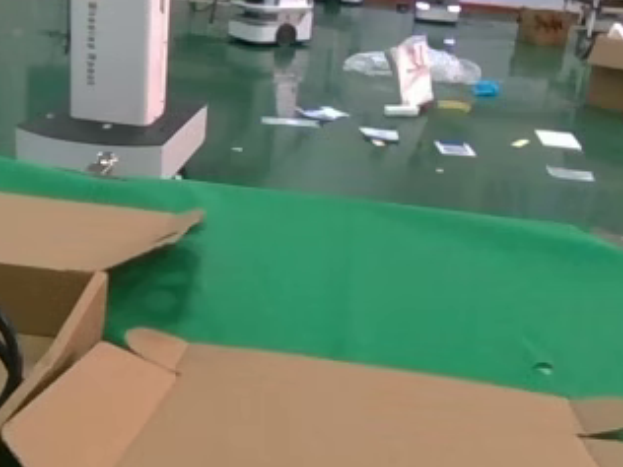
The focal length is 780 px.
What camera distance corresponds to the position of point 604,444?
1.511ft

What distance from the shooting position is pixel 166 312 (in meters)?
0.550

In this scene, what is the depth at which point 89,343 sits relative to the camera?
46.3 centimetres

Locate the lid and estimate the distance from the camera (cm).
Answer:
(355, 466), 39.2 cm

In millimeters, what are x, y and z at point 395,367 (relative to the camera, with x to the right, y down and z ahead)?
(54, 87, 521)

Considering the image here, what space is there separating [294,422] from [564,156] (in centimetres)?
352.3

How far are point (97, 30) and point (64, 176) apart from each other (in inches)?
74.11

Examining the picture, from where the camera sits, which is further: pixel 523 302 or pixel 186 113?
pixel 186 113

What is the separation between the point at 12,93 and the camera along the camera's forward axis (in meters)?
3.909

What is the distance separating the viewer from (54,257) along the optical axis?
526mm

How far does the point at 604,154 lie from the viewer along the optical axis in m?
3.805

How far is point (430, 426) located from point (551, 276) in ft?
0.893

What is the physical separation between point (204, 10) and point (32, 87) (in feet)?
7.397

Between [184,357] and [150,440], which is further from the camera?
[184,357]

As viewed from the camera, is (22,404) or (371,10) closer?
(22,404)

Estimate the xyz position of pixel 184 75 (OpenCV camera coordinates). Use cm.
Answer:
(-74.6, -92.4, 443.1)

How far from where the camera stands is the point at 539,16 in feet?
19.563

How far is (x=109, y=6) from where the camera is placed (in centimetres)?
244.9
